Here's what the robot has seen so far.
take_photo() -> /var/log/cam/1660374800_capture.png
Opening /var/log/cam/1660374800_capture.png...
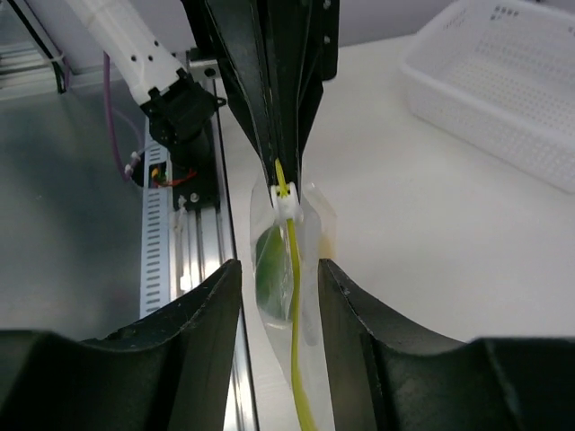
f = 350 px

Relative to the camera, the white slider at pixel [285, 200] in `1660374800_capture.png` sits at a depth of 14 centimetres.
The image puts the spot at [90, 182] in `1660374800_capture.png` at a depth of 57 centimetres.
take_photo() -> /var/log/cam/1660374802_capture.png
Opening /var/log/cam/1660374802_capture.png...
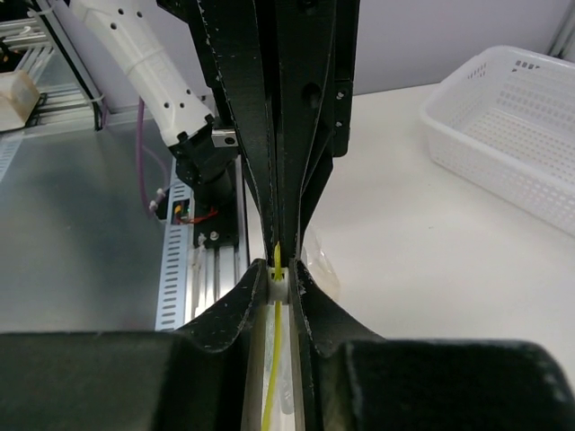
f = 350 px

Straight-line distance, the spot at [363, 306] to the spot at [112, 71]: 67 centimetres.
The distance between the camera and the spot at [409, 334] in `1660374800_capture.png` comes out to 7 centimetres.
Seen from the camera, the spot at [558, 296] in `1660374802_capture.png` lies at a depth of 44 centimetres.
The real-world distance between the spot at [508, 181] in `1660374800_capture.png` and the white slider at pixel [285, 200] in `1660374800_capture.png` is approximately 49 centimetres.
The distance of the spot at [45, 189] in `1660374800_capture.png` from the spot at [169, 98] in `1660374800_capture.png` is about 30 centimetres.
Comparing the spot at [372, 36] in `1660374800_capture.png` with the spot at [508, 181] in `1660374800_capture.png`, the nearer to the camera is the spot at [508, 181] in `1660374800_capture.png`.
